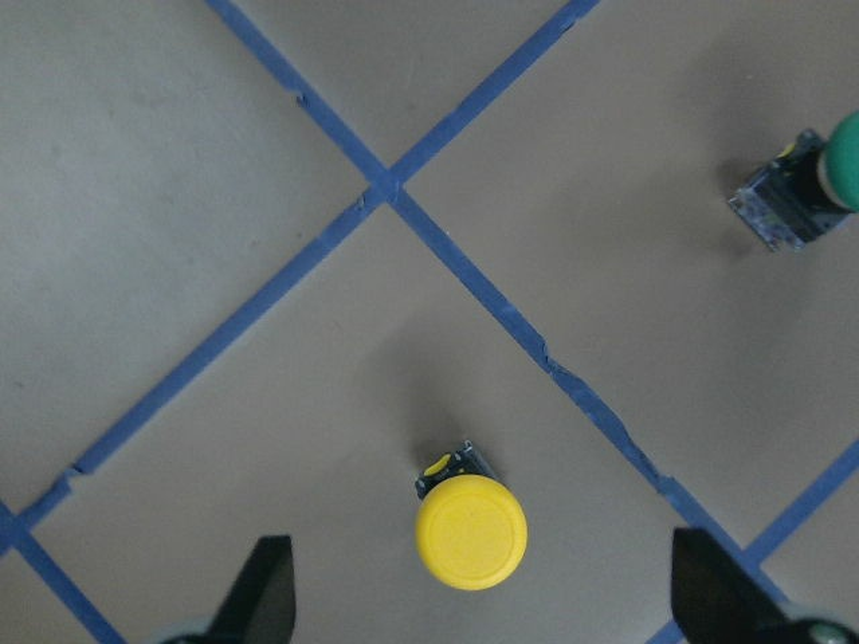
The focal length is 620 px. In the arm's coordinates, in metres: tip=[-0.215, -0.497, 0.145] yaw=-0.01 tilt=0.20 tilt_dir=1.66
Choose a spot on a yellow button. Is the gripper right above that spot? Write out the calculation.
Yellow button: at (470, 534)
Going straight down, the gripper lands at: (469, 491)
Gap right in the picture ≈ 0.000 m
Gap up in the picture ≈ -0.016 m
Picture right, in the arm's axes = (cos(yaw), sin(yaw)) = (cos(-0.01), sin(-0.01)) = (1.000, -0.010)
Picture up, in the arm's axes = (-sin(yaw), cos(yaw)) = (0.010, 1.000)
Move = gap right * picture right + gap up * picture up = 0.000 * (1.000, -0.010) + (-0.016) * (0.010, 1.000) = (0.000, -0.016) m
Target = tip + move = (-0.215, -0.497) + (0.000, -0.016) = (-0.215, -0.513) m
Length of the move = sqrt(0.000^2 + (-0.016)^2) = 0.016 m
Lined up (within 0.02 m)? 0.016 < 0.02, so yes
